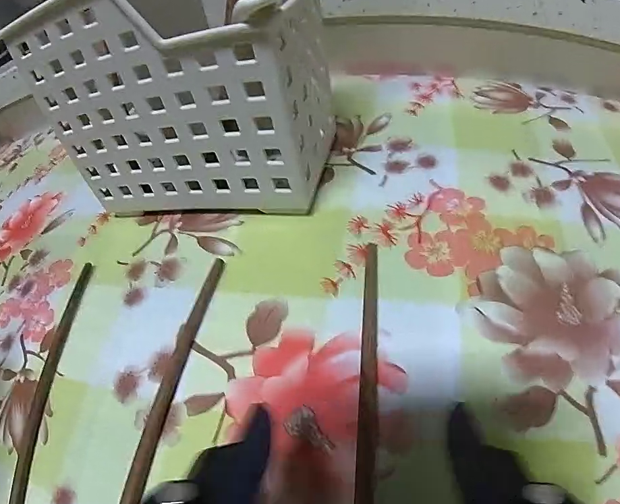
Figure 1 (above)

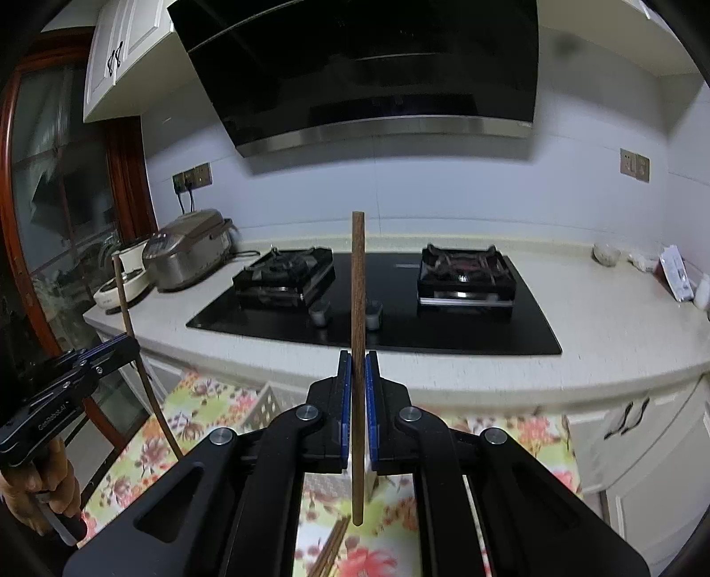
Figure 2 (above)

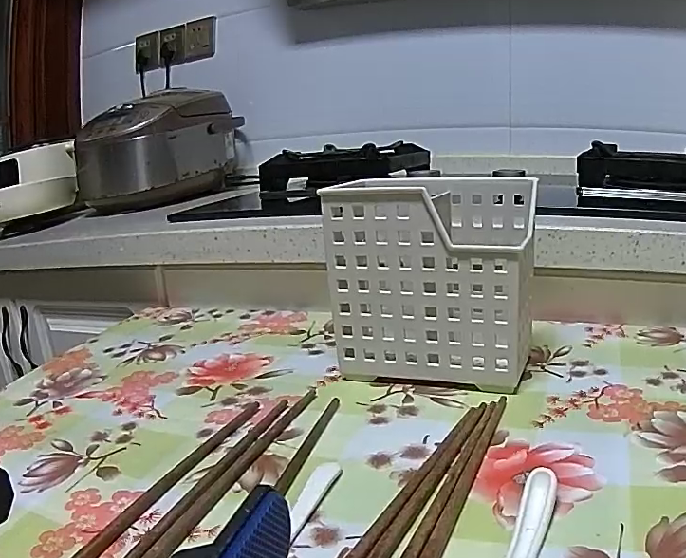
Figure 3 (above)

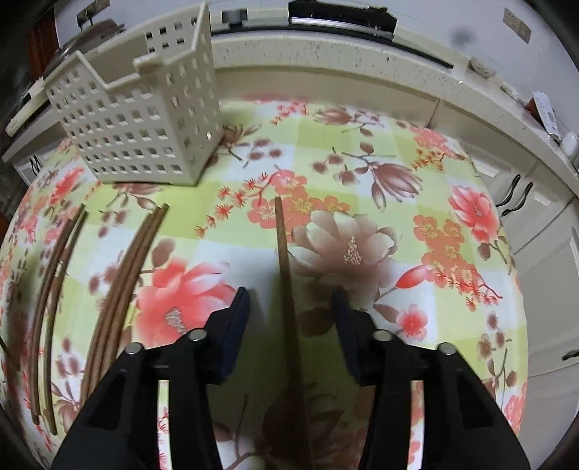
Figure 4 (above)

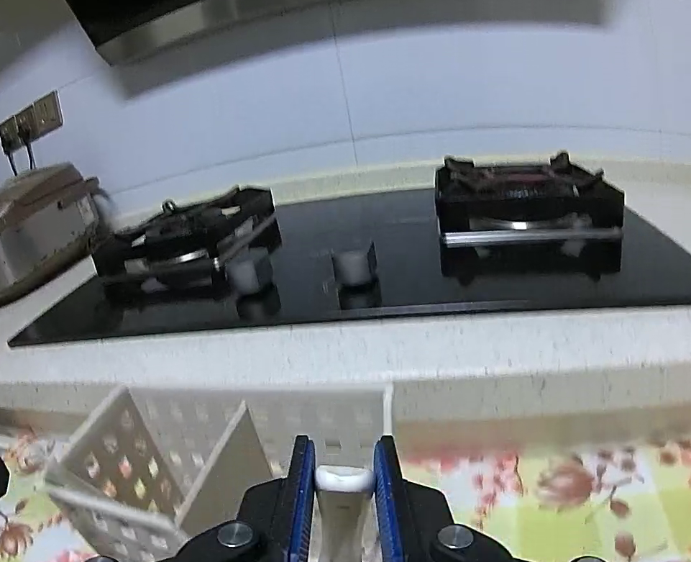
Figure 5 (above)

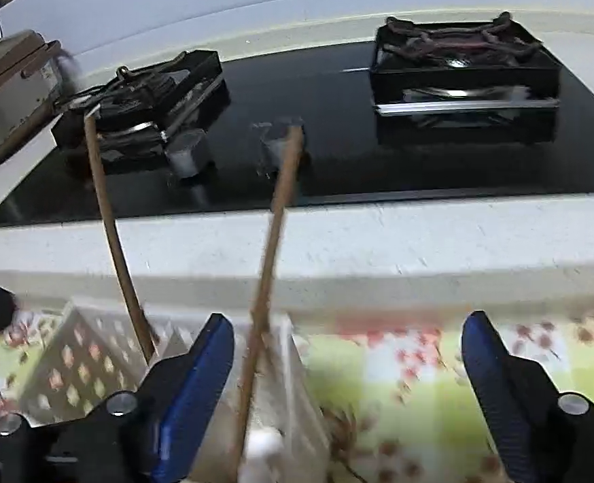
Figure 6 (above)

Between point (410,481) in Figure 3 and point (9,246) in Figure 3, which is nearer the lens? Point (410,481) in Figure 3 sits closer.
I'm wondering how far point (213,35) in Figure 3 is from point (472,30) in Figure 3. Around 61.7 cm, point to point.
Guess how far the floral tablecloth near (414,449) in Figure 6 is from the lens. The floral tablecloth near (414,449) in Figure 6 sits about 26.7 cm away.
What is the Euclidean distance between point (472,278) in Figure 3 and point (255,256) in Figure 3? It's about 31.6 cm.
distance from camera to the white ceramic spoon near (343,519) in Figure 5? 11.9 cm, roughly.
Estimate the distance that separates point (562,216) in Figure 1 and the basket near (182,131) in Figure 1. Approximately 19.9 cm.
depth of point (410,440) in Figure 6 27.2 cm, roughly.
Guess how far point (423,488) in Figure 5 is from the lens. 9.4 cm from the camera.
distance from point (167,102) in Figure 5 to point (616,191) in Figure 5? It comes to 83.2 cm.
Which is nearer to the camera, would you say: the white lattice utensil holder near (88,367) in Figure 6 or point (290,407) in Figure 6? Point (290,407) in Figure 6 sits closer.
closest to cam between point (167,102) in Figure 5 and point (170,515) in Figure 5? The nearer one is point (170,515) in Figure 5.
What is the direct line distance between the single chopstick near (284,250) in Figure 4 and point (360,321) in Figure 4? It's about 7.5 cm.
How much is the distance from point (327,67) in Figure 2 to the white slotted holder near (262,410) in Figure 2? About 74.6 cm.
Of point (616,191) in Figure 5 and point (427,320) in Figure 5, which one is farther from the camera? Point (616,191) in Figure 5 is farther.
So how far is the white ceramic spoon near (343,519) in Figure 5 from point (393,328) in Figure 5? Roughly 21.6 cm.
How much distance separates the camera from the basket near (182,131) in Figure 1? Maybe 18.9 cm.
